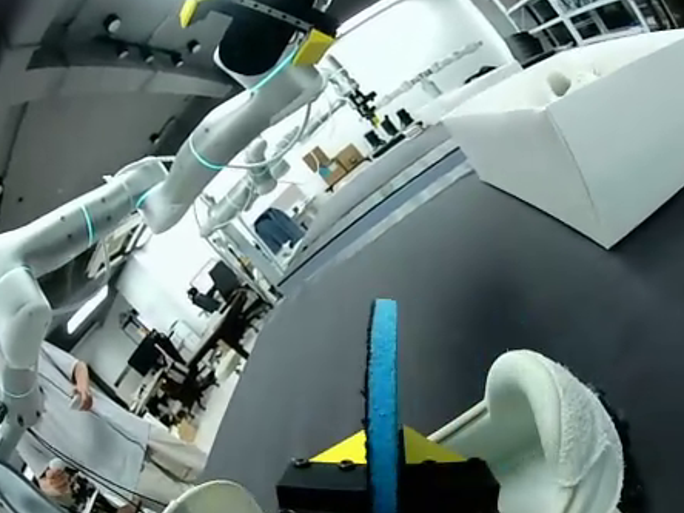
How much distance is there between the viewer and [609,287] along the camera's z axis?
0.19 meters

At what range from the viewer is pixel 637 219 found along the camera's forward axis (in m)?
0.20

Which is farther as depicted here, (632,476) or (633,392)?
(633,392)

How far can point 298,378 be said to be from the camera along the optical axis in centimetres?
47.2

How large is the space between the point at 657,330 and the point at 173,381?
481.4 cm

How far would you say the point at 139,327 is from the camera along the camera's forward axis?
16.748ft

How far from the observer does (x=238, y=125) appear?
0.49m

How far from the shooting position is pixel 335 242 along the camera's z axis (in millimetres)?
1133

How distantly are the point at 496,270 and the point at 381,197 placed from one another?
0.82 metres

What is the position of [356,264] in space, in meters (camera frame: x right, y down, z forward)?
(0.031, 0.017, 0.699)

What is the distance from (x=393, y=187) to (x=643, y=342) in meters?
1.04

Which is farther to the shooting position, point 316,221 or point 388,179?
point 316,221

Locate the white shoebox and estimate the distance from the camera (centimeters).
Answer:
[600,131], 17.7 centimeters

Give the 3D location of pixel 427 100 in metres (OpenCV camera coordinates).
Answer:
(0.966, -1.959, 3.582)

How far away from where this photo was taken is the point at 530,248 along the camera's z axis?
0.31 meters

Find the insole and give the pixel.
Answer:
(382,362)

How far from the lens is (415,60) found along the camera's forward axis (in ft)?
12.38

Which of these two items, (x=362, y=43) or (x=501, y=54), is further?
(x=362, y=43)

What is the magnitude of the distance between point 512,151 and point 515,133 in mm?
49
